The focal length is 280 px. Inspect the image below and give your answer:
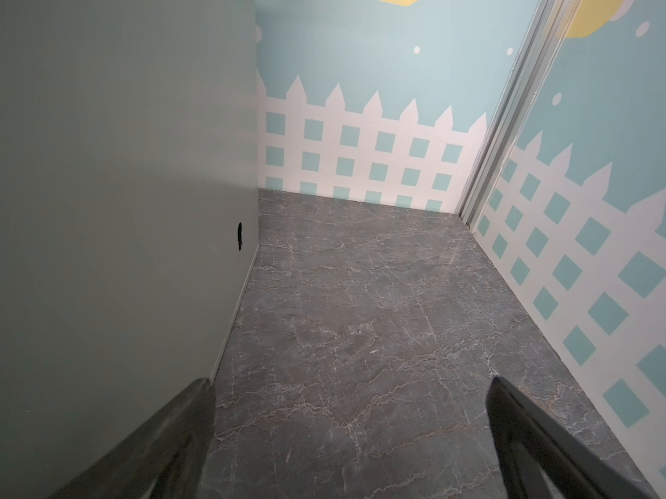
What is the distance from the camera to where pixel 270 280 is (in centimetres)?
30.1

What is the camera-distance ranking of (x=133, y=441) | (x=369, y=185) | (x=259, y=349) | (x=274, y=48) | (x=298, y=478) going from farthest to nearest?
(x=369, y=185) → (x=274, y=48) → (x=259, y=349) → (x=298, y=478) → (x=133, y=441)

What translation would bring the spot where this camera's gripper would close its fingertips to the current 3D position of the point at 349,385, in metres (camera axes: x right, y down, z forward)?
(0.009, 0.054, 0.128)

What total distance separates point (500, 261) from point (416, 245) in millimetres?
163

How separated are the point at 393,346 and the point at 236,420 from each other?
0.450ft

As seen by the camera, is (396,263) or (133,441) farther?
(396,263)

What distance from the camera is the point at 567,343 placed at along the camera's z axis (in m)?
0.317

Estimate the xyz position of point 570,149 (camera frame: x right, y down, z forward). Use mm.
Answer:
(296, -117, 326)

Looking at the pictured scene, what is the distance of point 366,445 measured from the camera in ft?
0.637

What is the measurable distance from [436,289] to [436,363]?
98 mm

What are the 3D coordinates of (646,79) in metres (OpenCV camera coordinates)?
(0.306, -0.155, 0.247)

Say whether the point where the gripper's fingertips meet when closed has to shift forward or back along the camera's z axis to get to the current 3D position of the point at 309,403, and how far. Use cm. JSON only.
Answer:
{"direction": "forward", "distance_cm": 11.5}

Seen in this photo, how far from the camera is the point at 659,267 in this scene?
23.2 centimetres

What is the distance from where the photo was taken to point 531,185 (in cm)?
38.5

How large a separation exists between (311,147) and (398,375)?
0.356 m

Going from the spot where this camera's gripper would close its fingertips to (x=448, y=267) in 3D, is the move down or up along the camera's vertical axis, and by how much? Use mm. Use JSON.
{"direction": "up", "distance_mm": 25}

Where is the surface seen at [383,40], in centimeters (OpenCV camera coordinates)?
(7.2, -27.7, 38.1)

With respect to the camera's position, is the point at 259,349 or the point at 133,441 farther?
the point at 259,349

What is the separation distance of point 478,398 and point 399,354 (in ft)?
0.229

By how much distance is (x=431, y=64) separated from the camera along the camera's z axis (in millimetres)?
396

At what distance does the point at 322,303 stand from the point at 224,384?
0.108 meters

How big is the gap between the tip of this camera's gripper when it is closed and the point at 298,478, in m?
0.118

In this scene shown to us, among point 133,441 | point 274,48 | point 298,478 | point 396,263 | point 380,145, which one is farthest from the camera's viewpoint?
point 380,145

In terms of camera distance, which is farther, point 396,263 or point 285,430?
point 396,263

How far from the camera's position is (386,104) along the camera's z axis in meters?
0.426

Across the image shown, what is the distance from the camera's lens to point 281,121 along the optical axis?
17.35 inches

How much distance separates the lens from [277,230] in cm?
37.4
